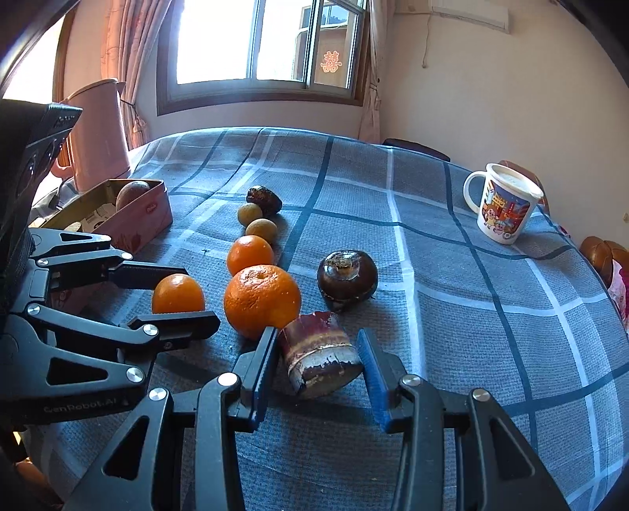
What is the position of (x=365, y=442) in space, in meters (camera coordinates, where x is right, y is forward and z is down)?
(0.025, 0.099, 0.087)

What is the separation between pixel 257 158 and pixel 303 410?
0.37 meters

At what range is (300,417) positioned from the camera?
0.11m

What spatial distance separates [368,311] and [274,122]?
1593 millimetres

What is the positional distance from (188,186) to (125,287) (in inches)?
9.57

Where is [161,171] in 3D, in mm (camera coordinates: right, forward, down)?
(-285, 348, -181)

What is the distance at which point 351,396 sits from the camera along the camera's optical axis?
119 mm

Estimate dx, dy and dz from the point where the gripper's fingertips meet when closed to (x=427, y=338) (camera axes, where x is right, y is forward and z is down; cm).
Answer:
(7.3, 1.7, 0.9)

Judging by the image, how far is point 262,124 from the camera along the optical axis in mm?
1303

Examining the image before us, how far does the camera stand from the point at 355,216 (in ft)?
0.88

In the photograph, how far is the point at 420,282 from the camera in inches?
7.46

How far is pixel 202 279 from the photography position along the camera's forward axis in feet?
0.57

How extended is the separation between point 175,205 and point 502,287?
0.40m

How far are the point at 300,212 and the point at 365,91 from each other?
2.30 meters

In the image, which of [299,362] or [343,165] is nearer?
[299,362]

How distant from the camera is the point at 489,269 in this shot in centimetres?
22.6

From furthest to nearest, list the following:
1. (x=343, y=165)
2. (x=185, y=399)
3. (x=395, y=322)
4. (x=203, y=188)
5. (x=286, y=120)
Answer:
(x=286, y=120), (x=343, y=165), (x=203, y=188), (x=395, y=322), (x=185, y=399)

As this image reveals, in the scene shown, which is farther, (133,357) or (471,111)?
(471,111)

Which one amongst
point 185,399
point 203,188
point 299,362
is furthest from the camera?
point 203,188

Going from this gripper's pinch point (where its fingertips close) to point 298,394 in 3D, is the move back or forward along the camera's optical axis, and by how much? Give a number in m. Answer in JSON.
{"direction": "back", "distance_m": 0.035}

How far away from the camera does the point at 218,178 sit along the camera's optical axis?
328 millimetres

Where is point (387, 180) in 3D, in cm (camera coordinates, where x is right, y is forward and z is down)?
(10.9, 34.8, -14.1)

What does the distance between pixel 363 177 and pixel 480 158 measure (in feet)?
7.07

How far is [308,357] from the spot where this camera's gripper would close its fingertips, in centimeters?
3.6

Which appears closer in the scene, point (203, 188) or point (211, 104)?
point (203, 188)

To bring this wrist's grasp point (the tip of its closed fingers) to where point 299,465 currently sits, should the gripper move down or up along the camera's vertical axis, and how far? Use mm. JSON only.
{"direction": "down", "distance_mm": 57}

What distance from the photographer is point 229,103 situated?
105.1 cm
